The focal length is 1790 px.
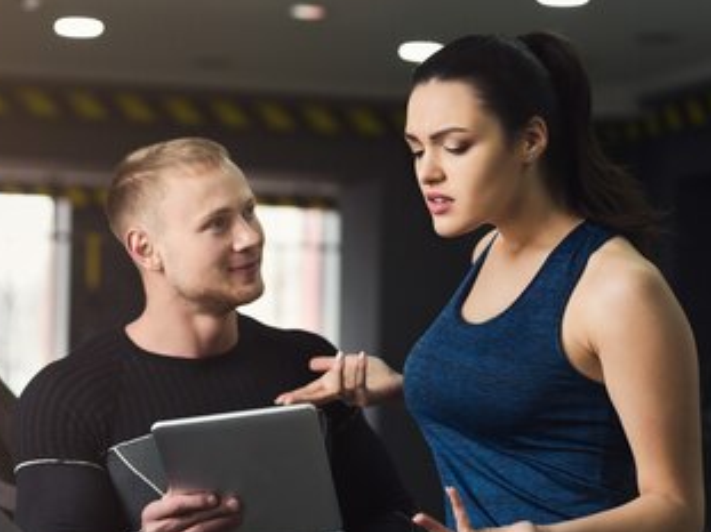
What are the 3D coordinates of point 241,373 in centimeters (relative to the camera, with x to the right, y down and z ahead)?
(-13, 13, 210)

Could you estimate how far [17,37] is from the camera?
869 centimetres

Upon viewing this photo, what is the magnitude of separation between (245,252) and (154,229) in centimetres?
11

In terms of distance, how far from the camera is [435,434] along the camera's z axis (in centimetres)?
185

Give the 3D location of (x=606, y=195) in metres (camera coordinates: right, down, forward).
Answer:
(0.26, -0.07, 1.85)

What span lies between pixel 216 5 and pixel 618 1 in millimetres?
1735

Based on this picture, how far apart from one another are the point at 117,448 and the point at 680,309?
661 millimetres

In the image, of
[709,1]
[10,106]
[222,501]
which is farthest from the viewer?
[10,106]

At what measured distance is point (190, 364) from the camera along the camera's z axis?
2081 millimetres

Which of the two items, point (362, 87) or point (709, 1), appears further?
point (362, 87)

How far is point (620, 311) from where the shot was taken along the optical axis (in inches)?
66.3

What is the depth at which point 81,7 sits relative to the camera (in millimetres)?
7848

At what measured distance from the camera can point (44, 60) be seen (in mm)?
9422

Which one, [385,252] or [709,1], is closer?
[709,1]

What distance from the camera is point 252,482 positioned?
1.82 meters

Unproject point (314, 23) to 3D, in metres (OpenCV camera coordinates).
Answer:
(-0.19, -1.12, 8.24)

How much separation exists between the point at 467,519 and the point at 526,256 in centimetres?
32

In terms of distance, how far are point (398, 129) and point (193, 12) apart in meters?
2.62

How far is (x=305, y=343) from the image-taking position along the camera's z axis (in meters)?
2.18

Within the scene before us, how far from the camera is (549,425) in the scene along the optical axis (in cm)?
175

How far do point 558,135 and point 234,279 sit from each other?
433mm

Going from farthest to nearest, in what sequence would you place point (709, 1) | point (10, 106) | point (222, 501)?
point (10, 106)
point (709, 1)
point (222, 501)

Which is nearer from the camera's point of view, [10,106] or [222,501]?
[222,501]
